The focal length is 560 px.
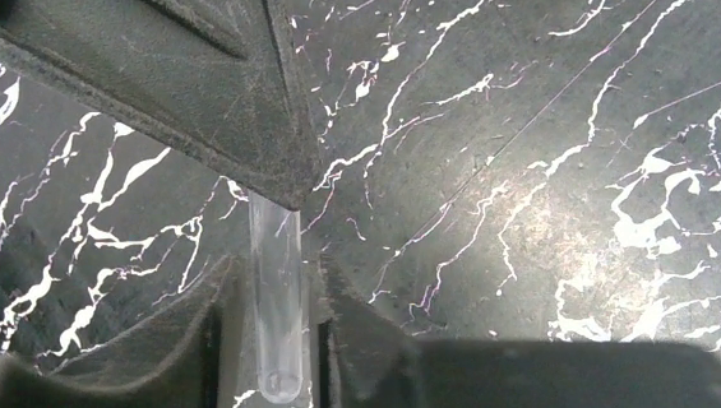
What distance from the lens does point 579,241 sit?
24.7 cm

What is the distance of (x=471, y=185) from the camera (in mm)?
257

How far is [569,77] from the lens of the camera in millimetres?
254

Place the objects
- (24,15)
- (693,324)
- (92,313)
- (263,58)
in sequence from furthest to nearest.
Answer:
1. (92,313)
2. (693,324)
3. (263,58)
4. (24,15)

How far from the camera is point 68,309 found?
29.2 cm

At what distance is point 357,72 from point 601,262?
0.456 ft

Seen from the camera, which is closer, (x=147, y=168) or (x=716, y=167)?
(x=716, y=167)

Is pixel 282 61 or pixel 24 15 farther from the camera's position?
pixel 282 61

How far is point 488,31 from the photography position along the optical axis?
26.2cm

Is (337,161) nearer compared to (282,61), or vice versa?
(282,61)

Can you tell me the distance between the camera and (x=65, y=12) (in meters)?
0.095

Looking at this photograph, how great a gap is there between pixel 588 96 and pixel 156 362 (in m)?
0.225

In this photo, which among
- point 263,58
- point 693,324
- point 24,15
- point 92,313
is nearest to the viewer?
point 24,15

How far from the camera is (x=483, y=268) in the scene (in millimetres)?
253

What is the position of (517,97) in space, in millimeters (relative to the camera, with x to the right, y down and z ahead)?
(70, -48, 257)

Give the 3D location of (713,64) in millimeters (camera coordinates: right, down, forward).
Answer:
(146, -58, 243)

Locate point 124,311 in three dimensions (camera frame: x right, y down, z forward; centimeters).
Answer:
(-12.7, 5.8, 28.5)

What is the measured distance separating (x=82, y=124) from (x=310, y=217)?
0.485 feet

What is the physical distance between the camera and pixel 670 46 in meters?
0.247

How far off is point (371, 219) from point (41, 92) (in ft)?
0.697

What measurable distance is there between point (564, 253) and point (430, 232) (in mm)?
57

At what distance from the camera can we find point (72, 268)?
294 millimetres

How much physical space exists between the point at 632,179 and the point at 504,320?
0.264 ft
